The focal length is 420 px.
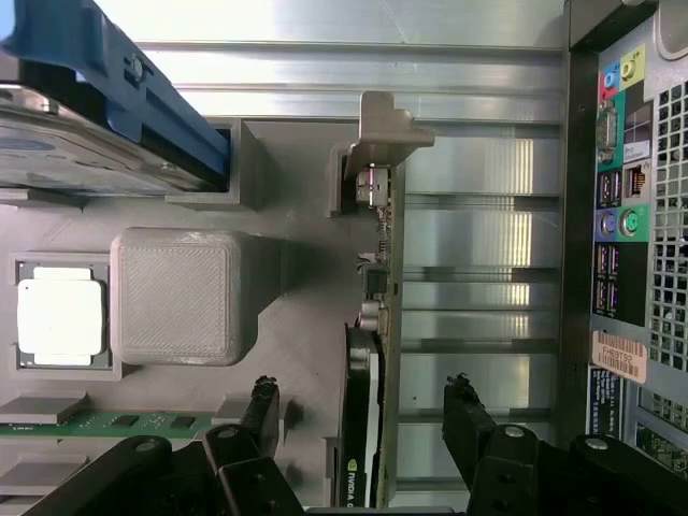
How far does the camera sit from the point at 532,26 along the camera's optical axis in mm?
226

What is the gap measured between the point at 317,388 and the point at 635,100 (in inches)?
8.12

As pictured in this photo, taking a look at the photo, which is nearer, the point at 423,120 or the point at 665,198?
the point at 665,198

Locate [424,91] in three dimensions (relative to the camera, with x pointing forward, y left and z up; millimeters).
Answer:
(228, -44, 93)

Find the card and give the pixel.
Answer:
[393,323]

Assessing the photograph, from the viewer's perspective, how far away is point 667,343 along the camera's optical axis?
16.8cm

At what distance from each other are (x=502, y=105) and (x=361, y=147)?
15.1 cm

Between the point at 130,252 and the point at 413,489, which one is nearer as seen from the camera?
the point at 130,252

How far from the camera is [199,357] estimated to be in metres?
0.09

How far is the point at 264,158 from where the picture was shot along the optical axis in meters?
0.22

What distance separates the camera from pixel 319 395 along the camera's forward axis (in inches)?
9.06

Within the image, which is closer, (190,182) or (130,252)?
(130,252)

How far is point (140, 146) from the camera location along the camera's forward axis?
0.368 ft

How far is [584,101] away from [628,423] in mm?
167

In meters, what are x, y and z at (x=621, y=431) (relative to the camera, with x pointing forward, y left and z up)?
(0.221, -0.147, -0.089)

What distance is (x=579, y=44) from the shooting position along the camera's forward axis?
0.21 metres

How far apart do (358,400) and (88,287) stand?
0.15 metres

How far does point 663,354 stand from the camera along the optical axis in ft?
0.56
